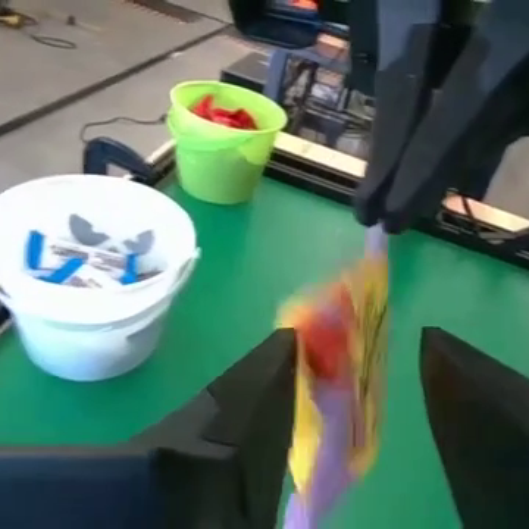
To fit around the lime green bucket @ column 227, row 140, the fingers should spread thirteen centimetres.
The 3D distance between the lime green bucket @ column 227, row 140 and the white bucket @ column 90, row 272 comes to twenty-five centimetres.
